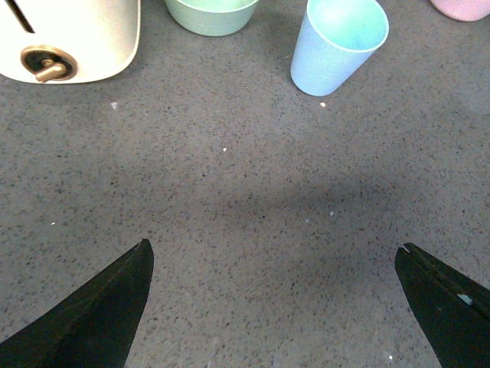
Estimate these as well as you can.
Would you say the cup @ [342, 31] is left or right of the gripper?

Right.

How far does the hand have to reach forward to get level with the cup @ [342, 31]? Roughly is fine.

~27 centimeters.

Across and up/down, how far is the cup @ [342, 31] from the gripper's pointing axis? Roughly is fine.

9 centimeters to the right and 5 centimeters up.

